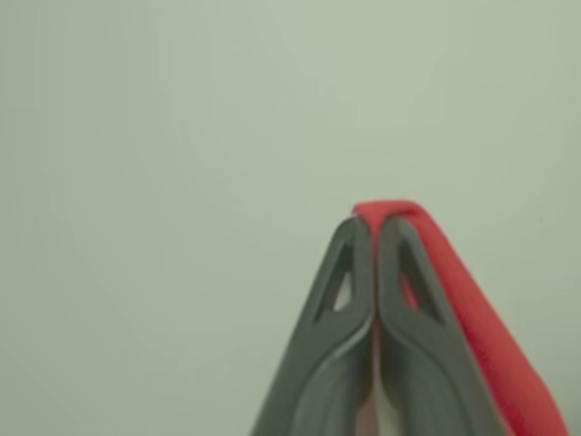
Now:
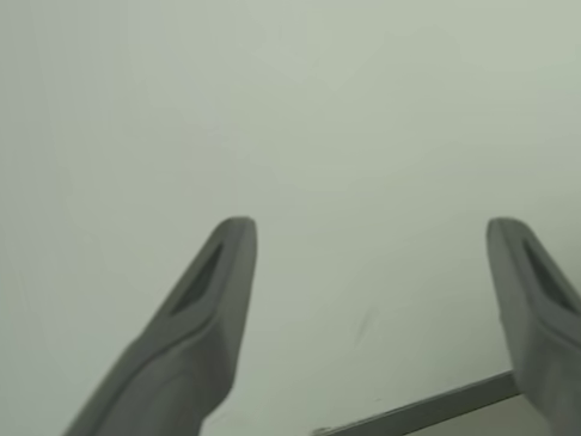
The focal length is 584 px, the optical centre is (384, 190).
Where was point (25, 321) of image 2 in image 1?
out of view
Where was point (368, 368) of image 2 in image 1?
out of view
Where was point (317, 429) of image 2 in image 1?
out of view
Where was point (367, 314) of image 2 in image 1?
out of view
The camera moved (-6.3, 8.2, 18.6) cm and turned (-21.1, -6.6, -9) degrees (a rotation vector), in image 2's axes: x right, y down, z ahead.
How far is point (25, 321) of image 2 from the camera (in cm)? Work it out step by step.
Same point in image 1: out of view, so can't triangulate
Depth ≈ 58.0 cm
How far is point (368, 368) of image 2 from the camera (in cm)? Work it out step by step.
Same point in image 1: out of view, so can't triangulate
Depth ≈ 77.8 cm
